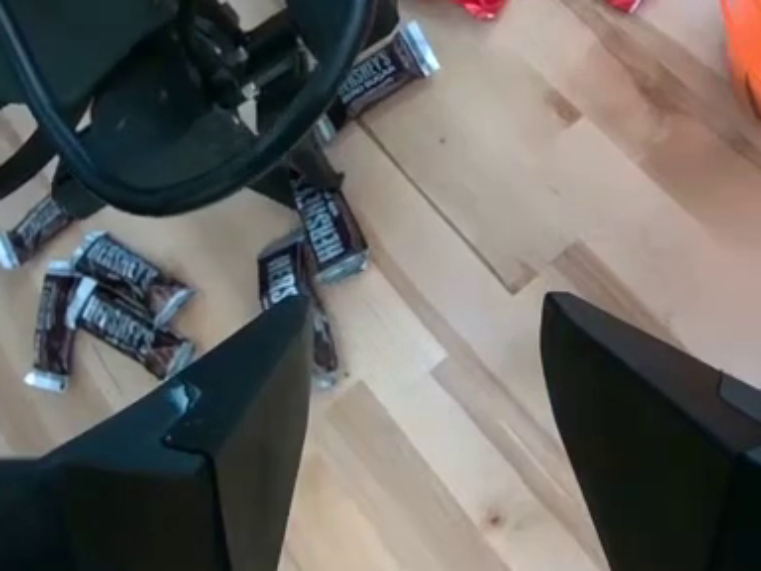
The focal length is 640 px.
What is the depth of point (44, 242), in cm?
40.9
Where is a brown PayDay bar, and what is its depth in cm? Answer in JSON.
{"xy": [104, 260], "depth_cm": 38.1}
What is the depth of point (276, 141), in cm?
16.6
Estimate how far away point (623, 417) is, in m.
0.078
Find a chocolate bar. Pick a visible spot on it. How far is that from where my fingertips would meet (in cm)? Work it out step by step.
Where the fingertips would meet: pixel (444, 326), depth ≈ 10.9 cm
Chocolate bar: pixel (48, 377), depth ≈ 38.6 cm
Forward = object depth - fingertip depth = 38.6 - 10.9 = 27.7 cm
Right of the fingertips ≈ -21.2 cm
Down from the fingertips ≈ 7.9 cm
Total distance = sqrt(forward^2 + right^2 + down^2) = sqrt(27.7^2 + (-21.2)^2 + 7.9^2) = 35.8 cm
